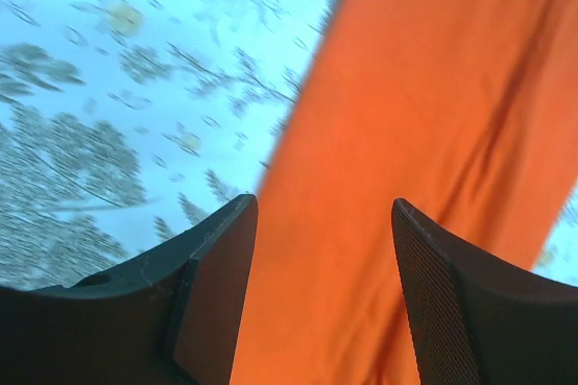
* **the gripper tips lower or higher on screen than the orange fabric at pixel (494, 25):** Lower
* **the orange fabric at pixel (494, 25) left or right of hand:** Right
